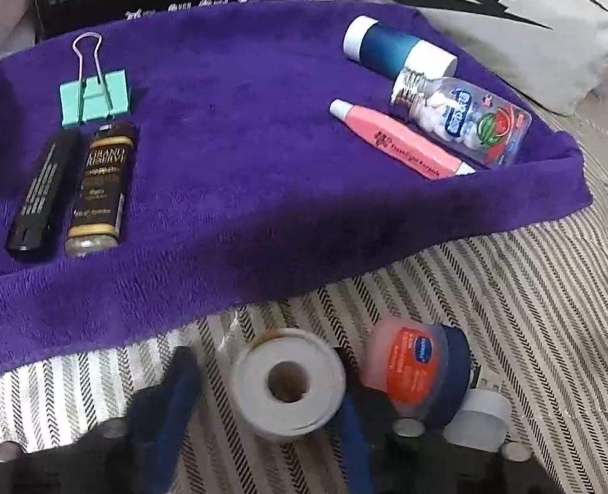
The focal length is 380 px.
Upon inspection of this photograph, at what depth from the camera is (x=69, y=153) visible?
0.153 meters

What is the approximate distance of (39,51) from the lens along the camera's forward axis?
0.184 m

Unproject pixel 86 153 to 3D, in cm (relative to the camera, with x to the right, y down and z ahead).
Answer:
(-10.9, -4.9, 16.4)

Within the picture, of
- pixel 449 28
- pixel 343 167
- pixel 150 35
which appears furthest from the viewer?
pixel 449 28

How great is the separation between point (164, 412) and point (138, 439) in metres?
0.012

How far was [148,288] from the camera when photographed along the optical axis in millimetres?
107

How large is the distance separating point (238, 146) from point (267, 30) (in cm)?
12.8

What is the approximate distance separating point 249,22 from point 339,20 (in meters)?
0.072

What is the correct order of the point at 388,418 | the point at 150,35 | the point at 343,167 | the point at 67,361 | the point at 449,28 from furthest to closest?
the point at 449,28 > the point at 150,35 > the point at 343,167 > the point at 67,361 > the point at 388,418

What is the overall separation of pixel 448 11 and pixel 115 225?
297mm

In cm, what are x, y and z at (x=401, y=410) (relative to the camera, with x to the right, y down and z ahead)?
(3.1, 5.0, 10.6)

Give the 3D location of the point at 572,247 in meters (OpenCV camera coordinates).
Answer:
(0.159, -0.001, 0.179)

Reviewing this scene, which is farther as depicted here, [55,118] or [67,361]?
[55,118]

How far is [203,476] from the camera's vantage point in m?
0.099

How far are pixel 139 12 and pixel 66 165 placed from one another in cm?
19.2

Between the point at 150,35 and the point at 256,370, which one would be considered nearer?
the point at 256,370

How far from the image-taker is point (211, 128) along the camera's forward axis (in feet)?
0.606

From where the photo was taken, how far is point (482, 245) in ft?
0.551

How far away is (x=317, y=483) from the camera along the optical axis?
10.2 centimetres

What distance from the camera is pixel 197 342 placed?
12.5cm

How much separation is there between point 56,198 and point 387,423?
154mm

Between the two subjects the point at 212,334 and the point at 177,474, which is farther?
the point at 212,334

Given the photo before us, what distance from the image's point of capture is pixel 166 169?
164mm
